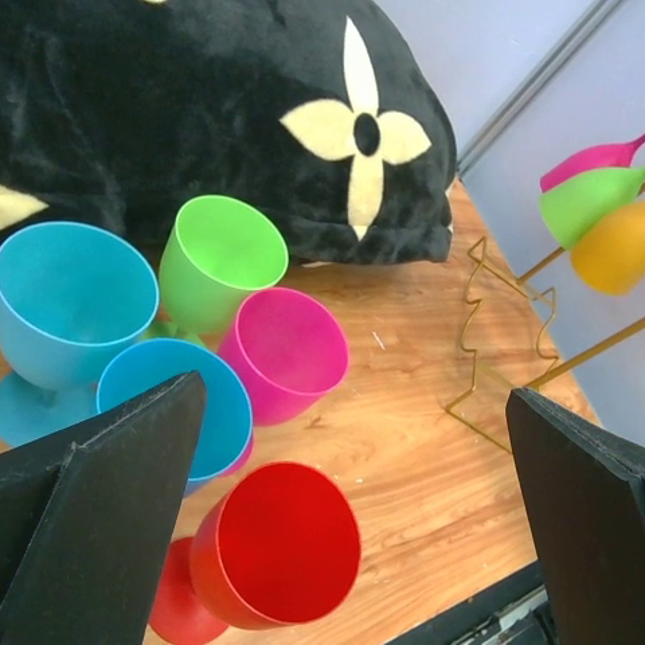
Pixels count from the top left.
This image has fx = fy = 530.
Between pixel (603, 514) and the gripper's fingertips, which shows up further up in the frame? The gripper's fingertips.
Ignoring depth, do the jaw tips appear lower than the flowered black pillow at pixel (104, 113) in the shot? Yes.
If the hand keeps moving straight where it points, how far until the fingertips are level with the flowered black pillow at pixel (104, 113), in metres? About 0.249 m.
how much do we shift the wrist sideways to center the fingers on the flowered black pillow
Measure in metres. Left 0.174 m.
